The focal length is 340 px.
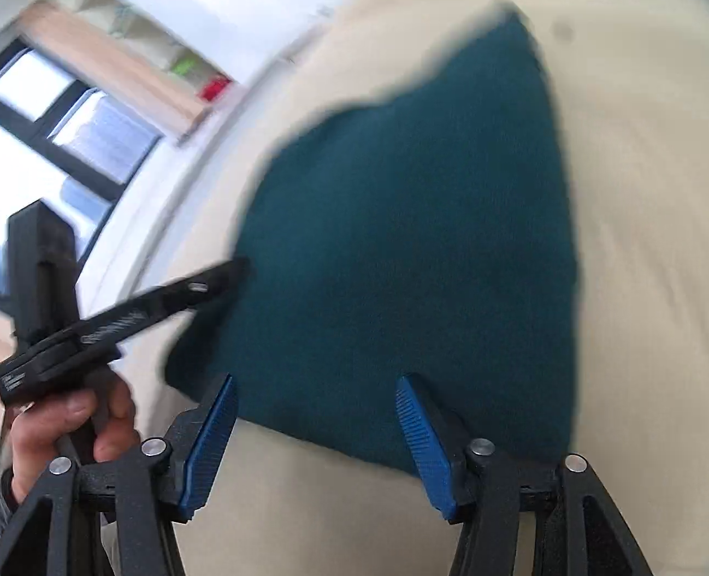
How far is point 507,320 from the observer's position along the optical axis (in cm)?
11.5

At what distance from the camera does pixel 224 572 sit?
129mm

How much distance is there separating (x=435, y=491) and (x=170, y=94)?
2.41 m

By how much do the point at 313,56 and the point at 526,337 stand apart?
0.65 m

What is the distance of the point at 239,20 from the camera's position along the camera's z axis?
1340 mm

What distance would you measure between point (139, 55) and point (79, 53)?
1.456 feet

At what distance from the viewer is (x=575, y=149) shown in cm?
13.2

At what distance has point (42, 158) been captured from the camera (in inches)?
52.89

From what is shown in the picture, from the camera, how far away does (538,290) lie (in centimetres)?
11.3

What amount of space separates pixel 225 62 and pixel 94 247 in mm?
1390

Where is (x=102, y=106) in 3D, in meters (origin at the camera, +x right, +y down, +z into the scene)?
(-1.661, -1.276, 1.596)

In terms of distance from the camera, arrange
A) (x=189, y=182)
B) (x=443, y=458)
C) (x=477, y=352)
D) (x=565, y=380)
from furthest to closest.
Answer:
(x=189, y=182)
(x=477, y=352)
(x=565, y=380)
(x=443, y=458)

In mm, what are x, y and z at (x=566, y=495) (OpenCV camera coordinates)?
(49, 45, 55)

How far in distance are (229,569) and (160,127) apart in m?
2.42

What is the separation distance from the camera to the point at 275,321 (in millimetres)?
191

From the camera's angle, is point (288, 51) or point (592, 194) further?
point (288, 51)

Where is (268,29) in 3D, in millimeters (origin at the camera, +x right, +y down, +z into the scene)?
(-430, -1467, 1461)

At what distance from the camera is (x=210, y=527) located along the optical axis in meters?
0.15

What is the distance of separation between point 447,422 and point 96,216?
2.40 metres

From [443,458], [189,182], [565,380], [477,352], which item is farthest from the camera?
[189,182]

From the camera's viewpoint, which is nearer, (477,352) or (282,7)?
(477,352)

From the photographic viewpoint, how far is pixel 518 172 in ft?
0.46

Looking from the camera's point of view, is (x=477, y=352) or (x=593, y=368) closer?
(x=593, y=368)
